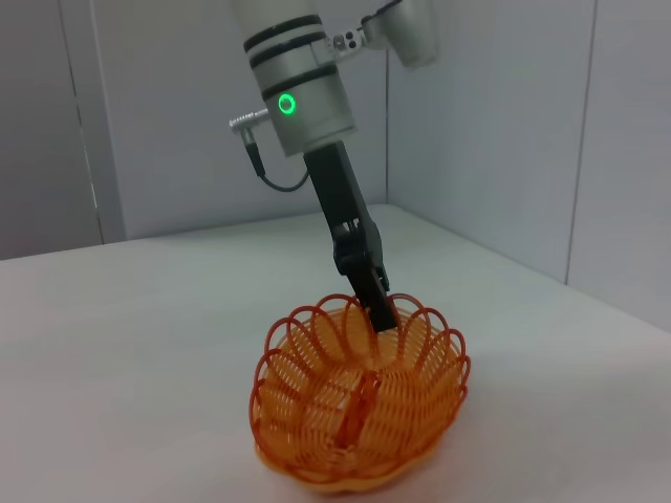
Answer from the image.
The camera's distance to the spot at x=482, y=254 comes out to 75.9 cm.
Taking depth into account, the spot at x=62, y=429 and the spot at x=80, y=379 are 6.8 cm apart.
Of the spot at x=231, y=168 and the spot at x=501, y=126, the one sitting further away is the spot at x=231, y=168.
